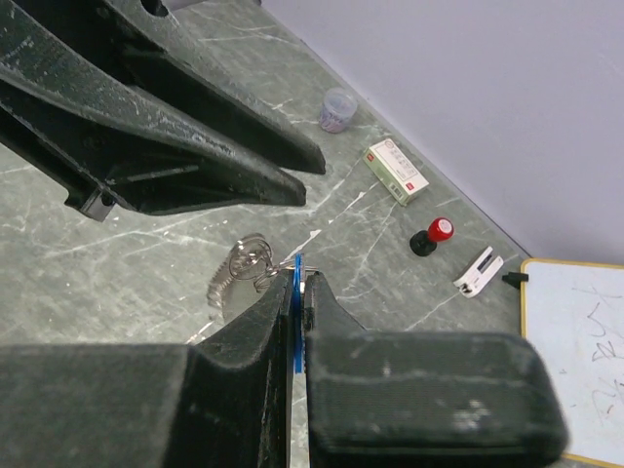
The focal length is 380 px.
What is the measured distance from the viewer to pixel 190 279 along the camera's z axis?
509 mm

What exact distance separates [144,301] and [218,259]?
0.353 feet

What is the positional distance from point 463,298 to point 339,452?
2.124 ft

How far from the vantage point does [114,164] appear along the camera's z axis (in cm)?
15.2

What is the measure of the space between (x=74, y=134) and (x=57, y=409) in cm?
13.3

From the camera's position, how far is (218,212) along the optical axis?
564 mm

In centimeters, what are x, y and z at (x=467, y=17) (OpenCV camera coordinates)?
(22.3, -32.2, 57.1)

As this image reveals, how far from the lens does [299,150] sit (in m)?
0.150

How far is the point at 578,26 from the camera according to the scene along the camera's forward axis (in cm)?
49.1

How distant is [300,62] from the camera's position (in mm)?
759

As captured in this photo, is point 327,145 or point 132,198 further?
point 327,145

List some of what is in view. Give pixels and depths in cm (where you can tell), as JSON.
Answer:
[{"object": "clear cup", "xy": [338, 109]}, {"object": "tiny blue-headed key", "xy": [296, 278], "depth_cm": 14.0}, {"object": "small box", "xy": [397, 172], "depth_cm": 65.5}, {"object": "red-and-black knob", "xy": [432, 236], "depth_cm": 59.5}, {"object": "white clip", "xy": [478, 271], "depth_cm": 62.5}]

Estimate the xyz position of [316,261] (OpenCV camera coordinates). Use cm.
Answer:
(-0.4, 4.6, 57.6)

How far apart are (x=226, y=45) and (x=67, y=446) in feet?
2.619

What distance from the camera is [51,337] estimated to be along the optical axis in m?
0.432

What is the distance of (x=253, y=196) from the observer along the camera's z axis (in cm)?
15.0

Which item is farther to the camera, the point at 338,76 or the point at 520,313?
the point at 338,76

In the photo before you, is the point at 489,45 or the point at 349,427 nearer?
the point at 349,427
